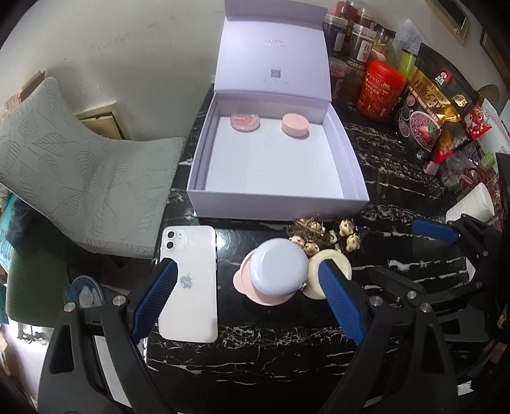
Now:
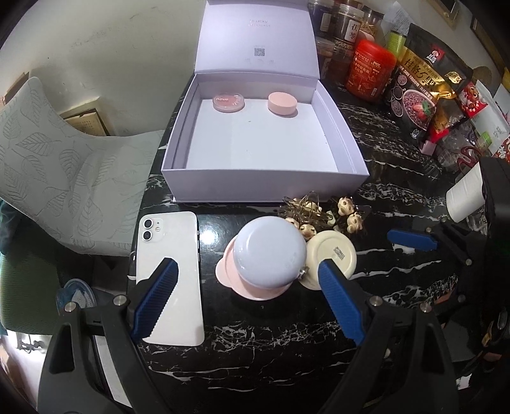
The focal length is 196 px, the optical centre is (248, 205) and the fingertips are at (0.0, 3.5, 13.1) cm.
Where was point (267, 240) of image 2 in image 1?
[277, 258]
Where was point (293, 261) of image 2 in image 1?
[297, 275]
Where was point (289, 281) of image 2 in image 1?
[293, 291]
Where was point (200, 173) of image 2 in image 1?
[220, 195]
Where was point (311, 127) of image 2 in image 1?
[321, 149]
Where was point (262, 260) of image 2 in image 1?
[272, 272]
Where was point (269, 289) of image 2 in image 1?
[276, 297]
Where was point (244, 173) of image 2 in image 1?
[260, 197]
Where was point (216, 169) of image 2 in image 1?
[236, 193]
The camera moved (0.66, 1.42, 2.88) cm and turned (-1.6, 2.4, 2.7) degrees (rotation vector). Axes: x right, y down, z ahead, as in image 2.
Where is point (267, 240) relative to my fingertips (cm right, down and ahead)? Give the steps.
Same point in image 1: (277, 258)
Lens distortion: too large to triangulate
Estimated depth ~ 11.8 cm
Right of the camera = (x - centre x) * depth / focal length = (267 - 248) * 11.8 / 196 = 1.1 cm
Down from the camera = (y - centre y) * depth / focal length = (240 - 205) * 11.8 / 196 = 2.1 cm
From the fingertips = (right, down, depth) - fingertips = (1.1, 2.1, 11.8) - (0.0, 3.5, 13.1) = (1.1, -1.4, -1.3) cm
Would the fingertips close on that exact spot? maybe
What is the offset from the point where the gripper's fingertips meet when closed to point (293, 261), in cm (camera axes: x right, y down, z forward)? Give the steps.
Same point in image 1: (297, 275)
Lens distortion: small
Corrected for the turn = (297, 275) rotated by (1.6, -2.4, -2.7) degrees = (291, 266)
Parallax in y = 266 - 261 = 5 px, too small to triangulate
Estimated depth ~ 11.3 cm
Right of the camera ~ 2.7 cm
Down from the camera ~ 3.4 cm
From the fingertips = (right, down, depth) - fingertips = (2.7, 3.4, 11.3) - (0.0, 3.5, 13.1) = (2.7, -0.1, -1.8) cm
Would the fingertips close on that exact spot? maybe
